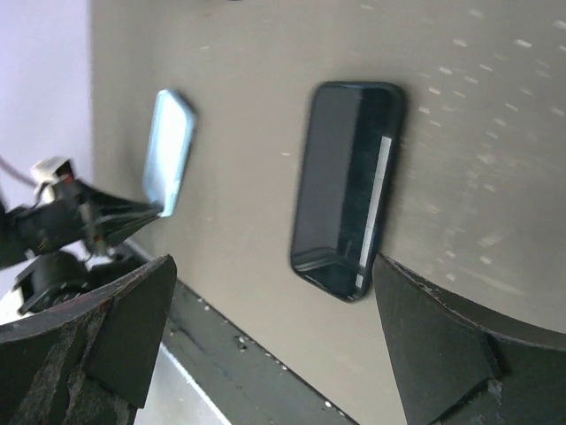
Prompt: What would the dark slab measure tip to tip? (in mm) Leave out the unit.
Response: 150

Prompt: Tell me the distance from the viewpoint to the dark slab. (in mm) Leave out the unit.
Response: 238

